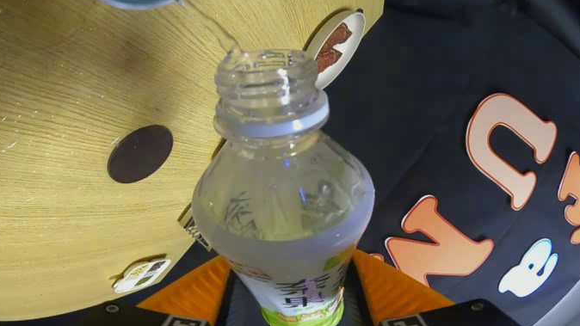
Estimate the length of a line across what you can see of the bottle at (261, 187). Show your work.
Real size ≈ 5.9 cm
Edge pixels: (201, 175), (372, 209)
Apparent size = √((372 - 201)² + (209 - 175)²) = 174 px
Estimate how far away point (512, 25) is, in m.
0.686
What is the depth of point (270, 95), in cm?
7.5
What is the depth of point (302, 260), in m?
0.080
